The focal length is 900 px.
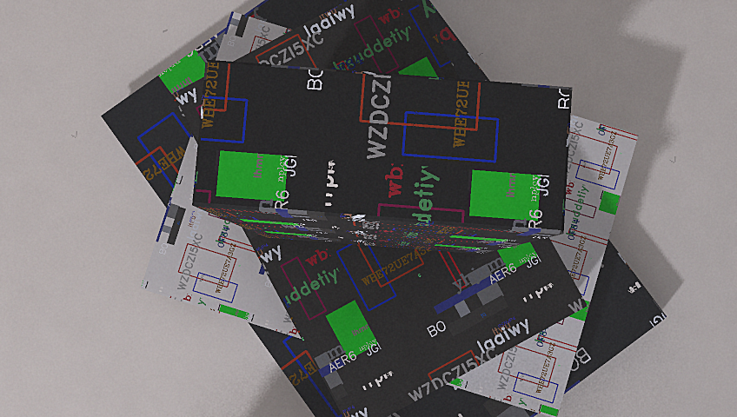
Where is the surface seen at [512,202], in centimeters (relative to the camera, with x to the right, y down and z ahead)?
(3.7, -0.1, 22.8)

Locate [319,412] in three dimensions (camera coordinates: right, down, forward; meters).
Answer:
(-0.024, 0.100, 0.440)

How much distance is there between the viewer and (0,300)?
459mm

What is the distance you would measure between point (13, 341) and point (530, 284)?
0.860 ft

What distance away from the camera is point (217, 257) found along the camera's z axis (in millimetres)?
423

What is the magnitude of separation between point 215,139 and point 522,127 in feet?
0.259

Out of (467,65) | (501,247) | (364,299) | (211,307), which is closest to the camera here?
(501,247)

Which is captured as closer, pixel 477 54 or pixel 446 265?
pixel 446 265

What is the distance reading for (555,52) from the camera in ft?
1.542

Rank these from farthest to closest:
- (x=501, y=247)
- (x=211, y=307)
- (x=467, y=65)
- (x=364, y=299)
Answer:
(x=467, y=65) → (x=211, y=307) → (x=364, y=299) → (x=501, y=247)

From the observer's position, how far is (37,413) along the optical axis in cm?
45.4

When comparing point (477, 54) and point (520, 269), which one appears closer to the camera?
point (520, 269)

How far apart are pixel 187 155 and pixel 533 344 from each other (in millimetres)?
186

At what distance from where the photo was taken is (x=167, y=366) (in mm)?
456

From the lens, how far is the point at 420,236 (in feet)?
0.961

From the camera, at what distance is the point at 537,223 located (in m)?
0.228

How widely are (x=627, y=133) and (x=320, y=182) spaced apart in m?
0.243

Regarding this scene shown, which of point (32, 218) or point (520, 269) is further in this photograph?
point (32, 218)

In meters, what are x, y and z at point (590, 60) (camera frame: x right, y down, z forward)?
(0.116, -0.078, 0.470)

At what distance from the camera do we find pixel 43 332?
1.502 feet

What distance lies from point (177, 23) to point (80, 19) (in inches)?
2.01

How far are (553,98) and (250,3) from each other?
277 millimetres

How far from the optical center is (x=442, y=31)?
455 millimetres
